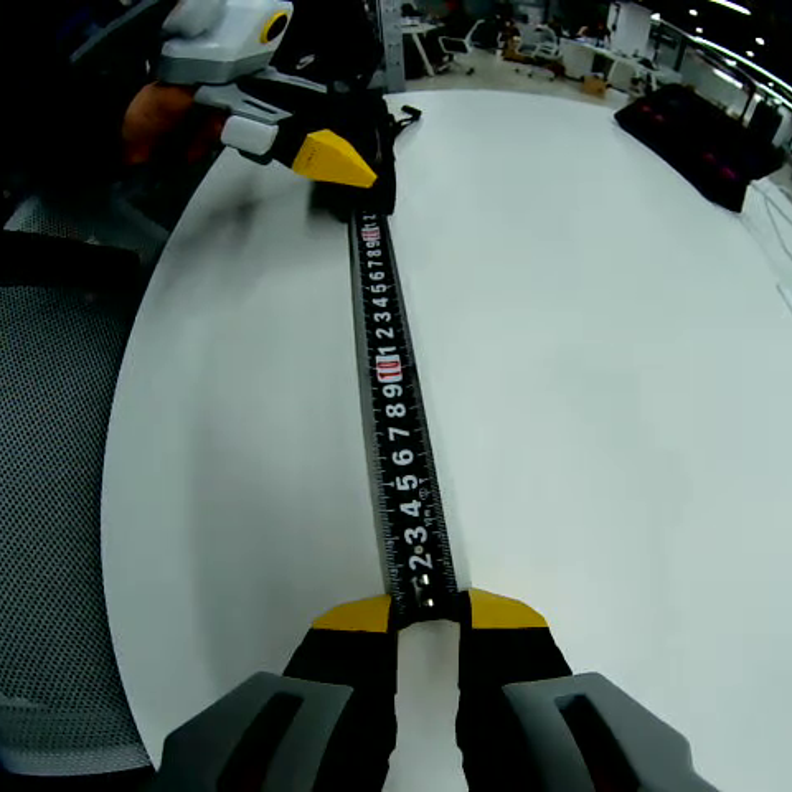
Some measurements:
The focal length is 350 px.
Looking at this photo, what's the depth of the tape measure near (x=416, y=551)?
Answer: Looks like 11.0 centimetres.
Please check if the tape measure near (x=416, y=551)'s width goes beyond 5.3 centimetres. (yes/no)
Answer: No.
